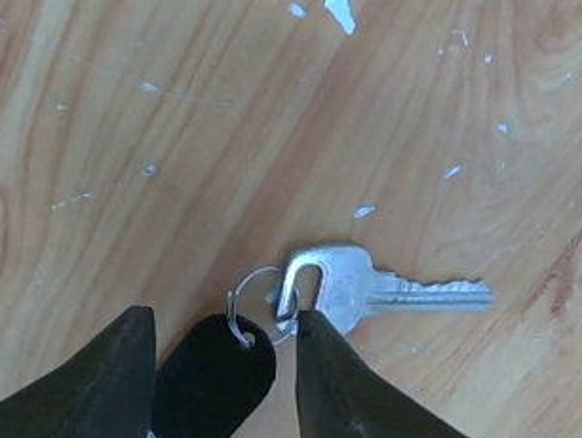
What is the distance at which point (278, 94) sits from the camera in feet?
0.48

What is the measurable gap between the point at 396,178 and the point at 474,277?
0.03m

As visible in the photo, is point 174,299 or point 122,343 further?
point 174,299

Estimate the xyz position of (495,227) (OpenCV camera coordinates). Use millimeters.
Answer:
(47, 2, 172)

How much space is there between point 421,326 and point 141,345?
7.7 cm

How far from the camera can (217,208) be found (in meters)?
0.15

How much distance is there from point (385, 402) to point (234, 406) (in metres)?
0.07

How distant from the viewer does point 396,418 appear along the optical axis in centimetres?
9.1

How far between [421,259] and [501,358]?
4.0cm

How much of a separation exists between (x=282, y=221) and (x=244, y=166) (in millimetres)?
15

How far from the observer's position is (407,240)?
0.551ft

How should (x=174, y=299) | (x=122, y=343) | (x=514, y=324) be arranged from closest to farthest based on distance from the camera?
(x=122, y=343) < (x=174, y=299) < (x=514, y=324)

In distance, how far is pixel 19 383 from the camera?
0.525 feet

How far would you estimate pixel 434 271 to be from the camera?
0.17m

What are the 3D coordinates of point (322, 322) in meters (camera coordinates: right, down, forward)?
(0.006, 0.019, 0.135)

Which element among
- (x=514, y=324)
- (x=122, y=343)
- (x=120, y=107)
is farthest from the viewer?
(x=514, y=324)

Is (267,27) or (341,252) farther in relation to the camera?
(341,252)

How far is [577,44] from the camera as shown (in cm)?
15.7

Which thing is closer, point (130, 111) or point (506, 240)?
point (130, 111)

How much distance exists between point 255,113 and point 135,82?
0.02m

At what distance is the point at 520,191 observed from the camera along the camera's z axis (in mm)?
170

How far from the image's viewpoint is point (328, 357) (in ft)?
0.38

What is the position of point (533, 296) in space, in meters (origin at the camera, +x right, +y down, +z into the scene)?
(0.059, 0.019, 0.183)
